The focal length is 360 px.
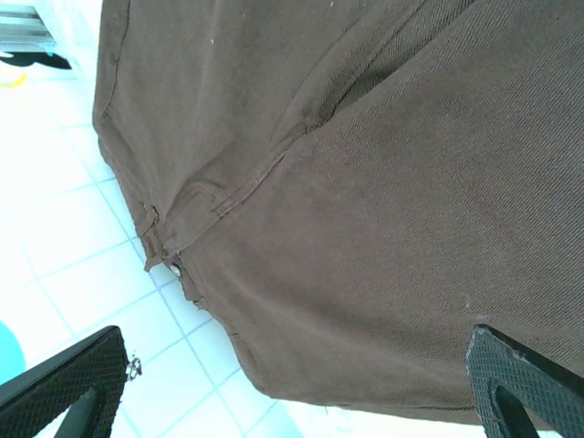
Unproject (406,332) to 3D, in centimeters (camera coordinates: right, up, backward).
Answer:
(8.1, -7.8, -25.1)

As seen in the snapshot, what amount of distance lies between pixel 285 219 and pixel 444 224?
0.124m

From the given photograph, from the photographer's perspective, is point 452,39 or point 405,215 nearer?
point 452,39

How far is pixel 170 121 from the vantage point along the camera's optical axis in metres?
0.339

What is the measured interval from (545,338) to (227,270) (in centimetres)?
26.5

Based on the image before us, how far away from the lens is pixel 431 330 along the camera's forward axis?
0.238m

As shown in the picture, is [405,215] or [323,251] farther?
[323,251]

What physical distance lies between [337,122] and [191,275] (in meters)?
0.260

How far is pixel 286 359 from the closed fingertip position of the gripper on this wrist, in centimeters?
28.0

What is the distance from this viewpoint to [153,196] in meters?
0.406

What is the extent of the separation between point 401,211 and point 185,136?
21.3 centimetres

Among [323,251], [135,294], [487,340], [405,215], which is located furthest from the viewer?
[135,294]

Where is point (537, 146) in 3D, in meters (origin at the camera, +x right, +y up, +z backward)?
(0.115, 0.036, -0.166)

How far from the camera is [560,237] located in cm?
17.2

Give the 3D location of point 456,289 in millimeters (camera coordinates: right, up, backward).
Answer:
(101, -41, -216)

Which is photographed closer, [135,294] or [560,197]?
[560,197]

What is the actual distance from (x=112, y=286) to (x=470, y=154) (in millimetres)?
387

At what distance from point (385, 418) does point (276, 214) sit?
19.2cm

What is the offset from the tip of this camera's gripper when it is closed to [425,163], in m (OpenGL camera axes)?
(0.075, 0.066, -0.106)

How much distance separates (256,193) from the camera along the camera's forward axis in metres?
0.299

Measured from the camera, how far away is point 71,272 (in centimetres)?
38.9

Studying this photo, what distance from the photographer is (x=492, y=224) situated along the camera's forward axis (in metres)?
0.190

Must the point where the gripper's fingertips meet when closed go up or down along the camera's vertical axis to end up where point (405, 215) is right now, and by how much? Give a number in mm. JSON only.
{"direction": "up", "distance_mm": 37}

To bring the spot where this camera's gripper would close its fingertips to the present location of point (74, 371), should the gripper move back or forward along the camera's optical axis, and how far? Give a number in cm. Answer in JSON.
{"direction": "back", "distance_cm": 2.1}

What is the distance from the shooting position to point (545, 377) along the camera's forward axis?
6.5 cm

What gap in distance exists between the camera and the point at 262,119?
26.6 centimetres

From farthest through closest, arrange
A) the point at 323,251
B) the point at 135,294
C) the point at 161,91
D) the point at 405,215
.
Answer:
the point at 135,294, the point at 161,91, the point at 323,251, the point at 405,215
